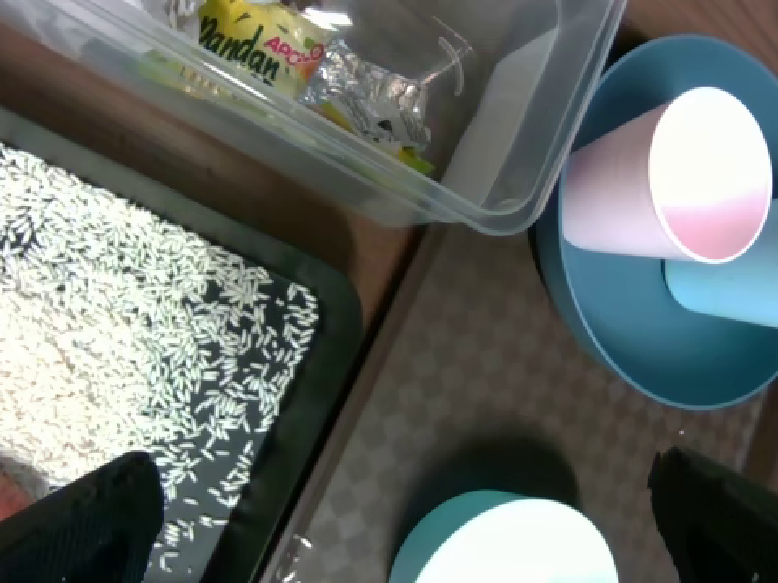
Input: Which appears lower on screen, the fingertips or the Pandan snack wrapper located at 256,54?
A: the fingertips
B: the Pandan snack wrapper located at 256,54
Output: A: the fingertips
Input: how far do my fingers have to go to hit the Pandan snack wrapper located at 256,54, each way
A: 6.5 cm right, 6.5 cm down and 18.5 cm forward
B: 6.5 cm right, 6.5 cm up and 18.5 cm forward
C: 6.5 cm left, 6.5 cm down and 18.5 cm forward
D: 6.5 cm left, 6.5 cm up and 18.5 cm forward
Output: D: 6.5 cm left, 6.5 cm up and 18.5 cm forward
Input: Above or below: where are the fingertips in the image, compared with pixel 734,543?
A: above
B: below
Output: A: above
